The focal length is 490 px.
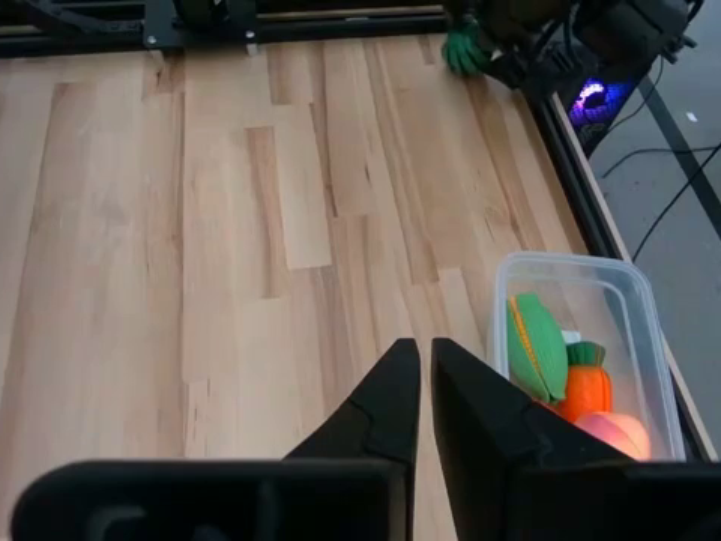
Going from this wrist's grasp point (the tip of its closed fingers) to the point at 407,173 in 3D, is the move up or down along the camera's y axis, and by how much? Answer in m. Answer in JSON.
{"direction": "up", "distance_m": 0.122}

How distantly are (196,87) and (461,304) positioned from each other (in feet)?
1.254

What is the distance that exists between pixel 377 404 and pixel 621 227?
5.355ft

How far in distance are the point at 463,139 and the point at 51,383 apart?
0.457m

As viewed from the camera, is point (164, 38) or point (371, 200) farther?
point (164, 38)

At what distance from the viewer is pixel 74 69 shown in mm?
564

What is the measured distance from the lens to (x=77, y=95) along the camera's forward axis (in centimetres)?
54.7

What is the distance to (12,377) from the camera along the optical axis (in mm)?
405

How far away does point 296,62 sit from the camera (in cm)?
58.4

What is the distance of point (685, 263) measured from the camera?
4.676 feet

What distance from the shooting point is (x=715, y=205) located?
1528 millimetres

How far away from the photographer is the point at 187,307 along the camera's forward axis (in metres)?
0.438

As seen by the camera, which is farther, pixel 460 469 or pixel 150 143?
pixel 150 143

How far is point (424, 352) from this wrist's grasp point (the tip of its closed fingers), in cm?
32.5

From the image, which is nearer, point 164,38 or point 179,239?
point 179,239

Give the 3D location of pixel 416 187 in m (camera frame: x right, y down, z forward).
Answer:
(0.059, -0.087, 0.508)

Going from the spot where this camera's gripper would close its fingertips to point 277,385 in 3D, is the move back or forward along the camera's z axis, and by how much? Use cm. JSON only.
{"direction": "forward", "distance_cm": 30.1}

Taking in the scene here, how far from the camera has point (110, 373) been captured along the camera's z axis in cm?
40.9

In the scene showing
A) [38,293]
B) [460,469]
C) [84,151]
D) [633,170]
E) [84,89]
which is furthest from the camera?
[633,170]

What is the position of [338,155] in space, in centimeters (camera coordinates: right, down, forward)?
(-2.3, -12.2, 52.2)

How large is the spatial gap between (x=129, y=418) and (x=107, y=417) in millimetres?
18

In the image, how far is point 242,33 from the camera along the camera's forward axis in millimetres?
566

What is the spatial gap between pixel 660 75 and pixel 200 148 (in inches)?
75.74

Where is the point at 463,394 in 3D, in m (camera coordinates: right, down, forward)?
(0.017, 0.021, 0.081)

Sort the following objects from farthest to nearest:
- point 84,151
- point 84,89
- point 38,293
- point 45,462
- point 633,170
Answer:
point 633,170, point 84,89, point 84,151, point 38,293, point 45,462

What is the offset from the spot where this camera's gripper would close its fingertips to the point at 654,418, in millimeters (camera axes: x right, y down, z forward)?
(194, 86, 228)

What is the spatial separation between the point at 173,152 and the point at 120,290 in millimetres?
159
